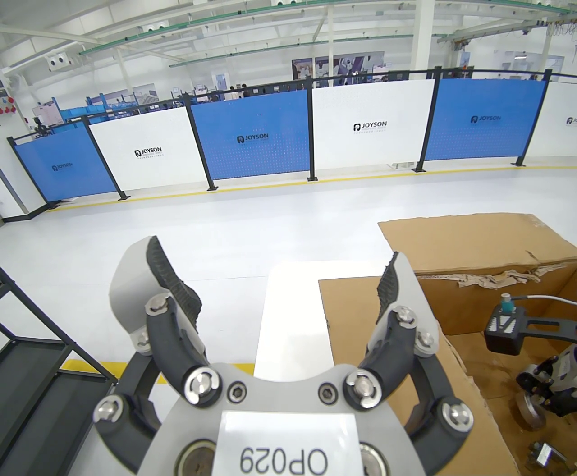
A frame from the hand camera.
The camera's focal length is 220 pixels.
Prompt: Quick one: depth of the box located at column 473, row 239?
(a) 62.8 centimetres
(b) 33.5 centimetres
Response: (b) 33.5 centimetres

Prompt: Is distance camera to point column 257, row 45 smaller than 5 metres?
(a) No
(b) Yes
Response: (a) No

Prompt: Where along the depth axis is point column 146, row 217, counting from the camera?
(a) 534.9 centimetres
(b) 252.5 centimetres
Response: (b) 252.5 centimetres

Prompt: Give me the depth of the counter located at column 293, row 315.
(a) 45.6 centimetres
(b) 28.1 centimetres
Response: (a) 45.6 centimetres

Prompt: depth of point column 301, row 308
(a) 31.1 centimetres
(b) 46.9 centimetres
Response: (b) 46.9 centimetres

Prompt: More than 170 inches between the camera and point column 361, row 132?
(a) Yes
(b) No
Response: (b) No

